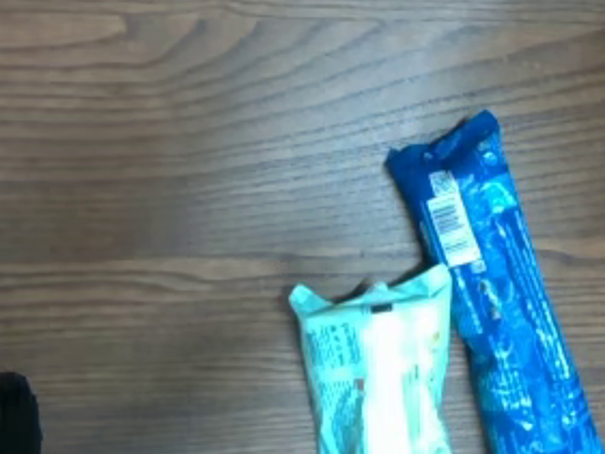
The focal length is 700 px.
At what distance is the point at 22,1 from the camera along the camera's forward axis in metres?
0.356

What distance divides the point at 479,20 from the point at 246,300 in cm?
19.5

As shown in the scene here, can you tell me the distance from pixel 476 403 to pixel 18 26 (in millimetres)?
303

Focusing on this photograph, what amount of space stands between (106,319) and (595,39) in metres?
0.301

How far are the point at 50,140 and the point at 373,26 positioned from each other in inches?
6.79

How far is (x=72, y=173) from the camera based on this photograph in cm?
36.0

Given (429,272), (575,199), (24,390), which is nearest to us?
(24,390)

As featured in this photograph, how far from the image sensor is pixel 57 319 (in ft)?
1.191

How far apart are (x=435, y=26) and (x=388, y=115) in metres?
0.055

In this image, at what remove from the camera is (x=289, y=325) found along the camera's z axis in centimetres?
36.9

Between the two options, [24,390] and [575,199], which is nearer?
[24,390]

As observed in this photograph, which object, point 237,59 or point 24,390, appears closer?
point 24,390

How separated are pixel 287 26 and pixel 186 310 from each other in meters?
0.154

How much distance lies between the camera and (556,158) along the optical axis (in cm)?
37.4

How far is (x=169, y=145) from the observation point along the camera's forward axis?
36.2 centimetres

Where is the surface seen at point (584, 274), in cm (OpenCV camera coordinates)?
(15.8, 2.7, 37.7)

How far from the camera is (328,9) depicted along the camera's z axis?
1.194 ft

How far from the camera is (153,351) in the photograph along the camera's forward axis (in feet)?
1.202

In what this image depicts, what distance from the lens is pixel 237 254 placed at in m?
0.366

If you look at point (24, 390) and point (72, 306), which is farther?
point (72, 306)

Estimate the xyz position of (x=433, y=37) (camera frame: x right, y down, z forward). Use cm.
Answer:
(7.1, -10.3, 36.7)

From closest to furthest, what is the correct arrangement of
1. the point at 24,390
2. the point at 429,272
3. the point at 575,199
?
1. the point at 24,390
2. the point at 429,272
3. the point at 575,199

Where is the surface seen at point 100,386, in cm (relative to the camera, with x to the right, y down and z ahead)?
(-9.7, 7.7, 36.6)
